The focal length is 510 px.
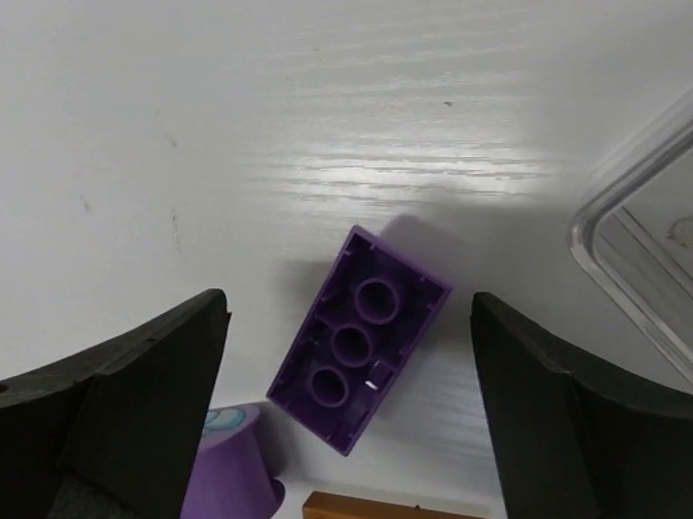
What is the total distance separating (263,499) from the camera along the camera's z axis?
0.169 meters

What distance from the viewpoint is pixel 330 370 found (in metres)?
0.150

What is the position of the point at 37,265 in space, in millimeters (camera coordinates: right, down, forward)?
(-134, 3, 223)

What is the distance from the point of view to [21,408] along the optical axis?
66 millimetres

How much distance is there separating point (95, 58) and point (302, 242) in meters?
0.107

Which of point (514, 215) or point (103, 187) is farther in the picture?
point (103, 187)

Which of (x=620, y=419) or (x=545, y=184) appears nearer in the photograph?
(x=620, y=419)

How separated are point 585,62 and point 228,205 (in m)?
0.119

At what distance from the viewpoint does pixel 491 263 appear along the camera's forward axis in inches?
5.70

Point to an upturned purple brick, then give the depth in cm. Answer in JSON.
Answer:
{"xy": [356, 339], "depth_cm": 15.0}

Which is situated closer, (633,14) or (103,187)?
(633,14)

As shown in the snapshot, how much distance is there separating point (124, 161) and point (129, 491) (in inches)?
5.28

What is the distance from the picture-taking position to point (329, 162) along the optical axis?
0.159 metres

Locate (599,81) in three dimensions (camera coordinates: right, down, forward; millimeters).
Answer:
(65, -45, 124)

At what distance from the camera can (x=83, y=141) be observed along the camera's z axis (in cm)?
19.9

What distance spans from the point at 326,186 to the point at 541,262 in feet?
0.226

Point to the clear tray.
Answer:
(678, 281)

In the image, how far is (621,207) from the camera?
128mm

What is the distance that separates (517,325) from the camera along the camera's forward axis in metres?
0.112
